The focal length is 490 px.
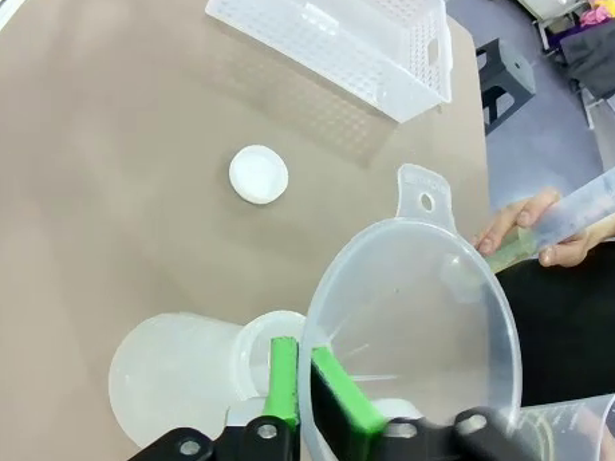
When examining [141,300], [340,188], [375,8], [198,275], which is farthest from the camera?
[375,8]

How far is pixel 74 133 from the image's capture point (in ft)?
1.161

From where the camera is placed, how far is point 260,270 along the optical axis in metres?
0.403

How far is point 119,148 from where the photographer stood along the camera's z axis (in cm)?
37.2

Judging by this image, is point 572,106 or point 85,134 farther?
point 572,106

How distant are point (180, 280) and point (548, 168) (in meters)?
2.930

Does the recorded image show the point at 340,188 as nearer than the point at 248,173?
No

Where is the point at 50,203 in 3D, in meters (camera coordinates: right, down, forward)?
(-0.190, -0.021, 0.325)

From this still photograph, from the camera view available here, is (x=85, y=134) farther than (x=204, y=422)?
Yes

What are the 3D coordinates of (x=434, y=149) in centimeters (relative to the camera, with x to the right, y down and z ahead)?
(16.1, -10.2, 59.5)

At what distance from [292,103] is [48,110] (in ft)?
0.797

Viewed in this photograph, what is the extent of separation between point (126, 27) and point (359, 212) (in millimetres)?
293

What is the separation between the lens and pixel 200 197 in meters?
0.396

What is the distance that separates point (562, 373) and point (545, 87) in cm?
336.9

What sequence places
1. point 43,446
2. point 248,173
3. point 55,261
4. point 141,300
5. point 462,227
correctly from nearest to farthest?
1. point 43,446
2. point 55,261
3. point 141,300
4. point 248,173
5. point 462,227

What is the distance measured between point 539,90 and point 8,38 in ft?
11.537

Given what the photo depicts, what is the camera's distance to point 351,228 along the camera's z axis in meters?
0.473

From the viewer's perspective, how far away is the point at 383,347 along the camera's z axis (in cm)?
17.3

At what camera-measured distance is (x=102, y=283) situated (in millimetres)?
328

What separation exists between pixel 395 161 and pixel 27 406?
0.441 meters

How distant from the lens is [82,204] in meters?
0.339

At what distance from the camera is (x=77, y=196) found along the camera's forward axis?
1.110 ft

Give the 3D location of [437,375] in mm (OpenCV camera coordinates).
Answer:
(49, 54, 171)
